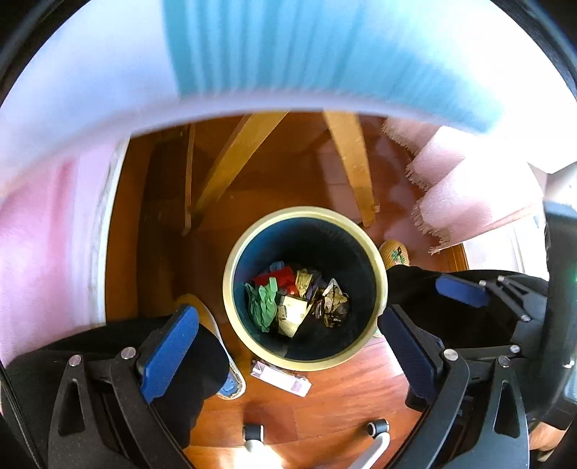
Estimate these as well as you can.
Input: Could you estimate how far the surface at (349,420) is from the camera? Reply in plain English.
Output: It's roughly 44.7 cm from the lens.
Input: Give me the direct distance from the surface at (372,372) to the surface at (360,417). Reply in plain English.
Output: The distance is about 14.2 cm.
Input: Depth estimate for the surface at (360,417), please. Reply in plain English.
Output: That's 45.2 cm.
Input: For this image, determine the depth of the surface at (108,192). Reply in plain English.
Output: It's 26.4 cm away.
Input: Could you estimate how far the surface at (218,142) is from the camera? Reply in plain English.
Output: The surface at (218,142) sits about 66.1 cm away.
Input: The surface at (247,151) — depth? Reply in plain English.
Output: It's about 27.2 cm away.
